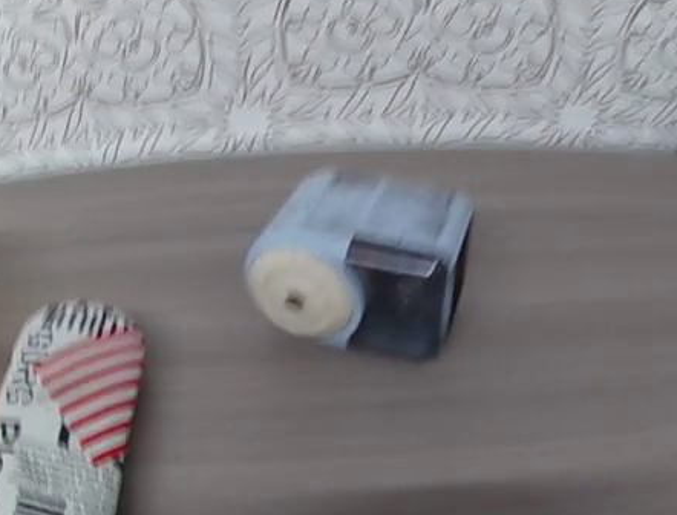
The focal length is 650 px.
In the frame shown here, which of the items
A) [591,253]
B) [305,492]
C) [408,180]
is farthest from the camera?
[408,180]

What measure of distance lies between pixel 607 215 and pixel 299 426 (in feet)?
0.738

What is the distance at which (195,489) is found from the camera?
0.748 ft

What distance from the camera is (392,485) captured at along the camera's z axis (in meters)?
0.224

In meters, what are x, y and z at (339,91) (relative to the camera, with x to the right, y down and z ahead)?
(-0.001, -0.117, 0.444)

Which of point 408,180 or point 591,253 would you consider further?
point 408,180

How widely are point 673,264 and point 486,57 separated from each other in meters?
0.199

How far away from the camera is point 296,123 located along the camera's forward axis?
45.6 centimetres

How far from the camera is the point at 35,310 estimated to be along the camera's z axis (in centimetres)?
31.5

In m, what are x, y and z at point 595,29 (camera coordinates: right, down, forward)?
(0.180, -0.169, 0.419)

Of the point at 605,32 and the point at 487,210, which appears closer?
the point at 487,210

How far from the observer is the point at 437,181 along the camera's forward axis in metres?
0.387

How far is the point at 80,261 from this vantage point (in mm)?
345

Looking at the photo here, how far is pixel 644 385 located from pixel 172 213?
270 millimetres

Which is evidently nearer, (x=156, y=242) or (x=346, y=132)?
(x=156, y=242)

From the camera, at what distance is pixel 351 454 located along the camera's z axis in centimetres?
23.7

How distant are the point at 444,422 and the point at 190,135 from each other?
300mm

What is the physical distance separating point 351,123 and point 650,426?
0.300m

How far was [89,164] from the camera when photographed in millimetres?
464

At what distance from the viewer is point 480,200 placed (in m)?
0.371

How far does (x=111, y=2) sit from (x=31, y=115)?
108 mm

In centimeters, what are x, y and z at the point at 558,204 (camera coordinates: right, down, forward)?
(12.8, -3.3, 36.6)

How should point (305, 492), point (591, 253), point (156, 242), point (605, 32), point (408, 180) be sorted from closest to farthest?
1. point (305, 492)
2. point (591, 253)
3. point (156, 242)
4. point (408, 180)
5. point (605, 32)
